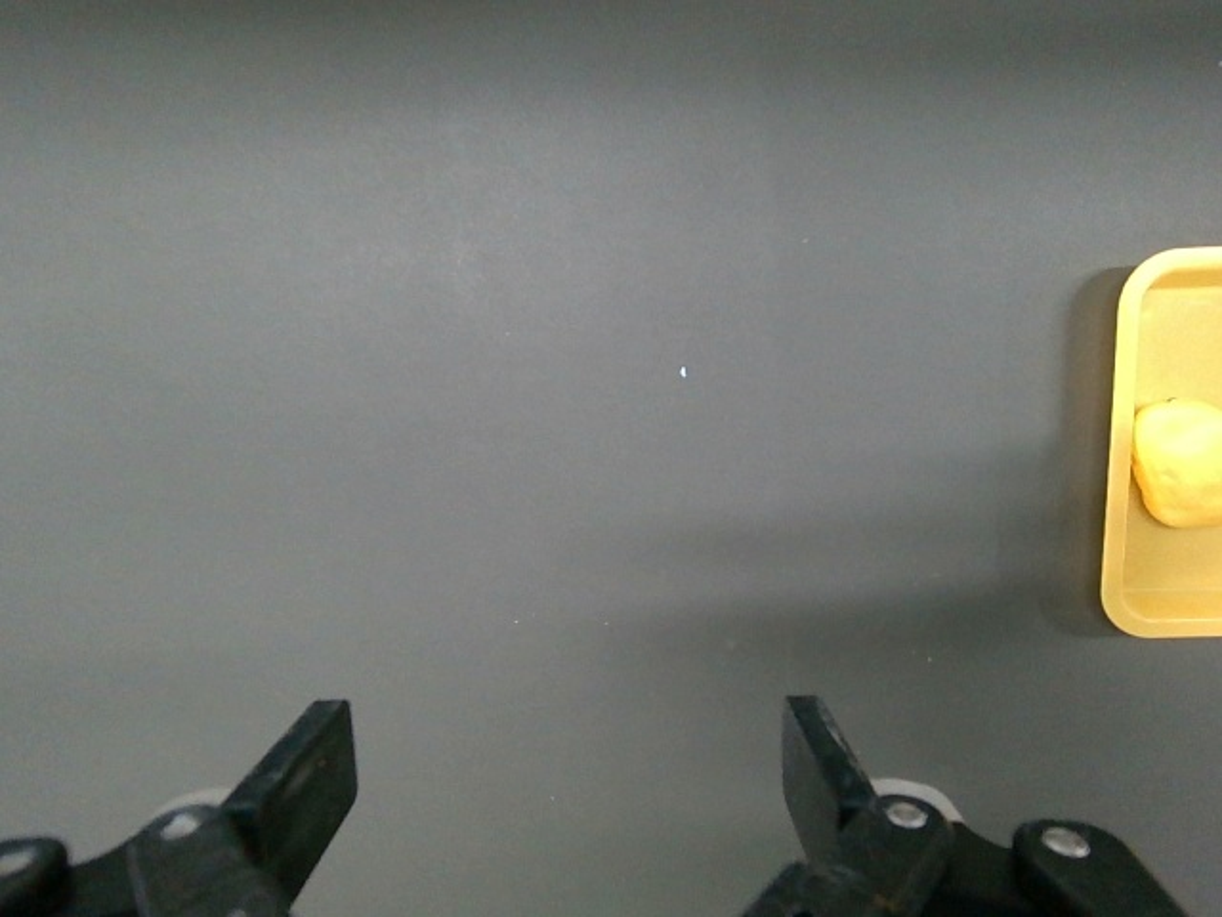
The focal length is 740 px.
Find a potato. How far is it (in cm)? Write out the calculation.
Location: (1180, 465)
Edge pixels: (1176, 400), (1176, 528)
Size in the image = 528 - 400 = 128 px
Real size: about 8.6 cm
Distance from the camera = focal length * real size / size in the image = 740 * 8.6 / 128 = 49.7 cm
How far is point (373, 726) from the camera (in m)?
0.57
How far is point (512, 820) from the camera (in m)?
0.58
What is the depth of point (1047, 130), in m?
0.49
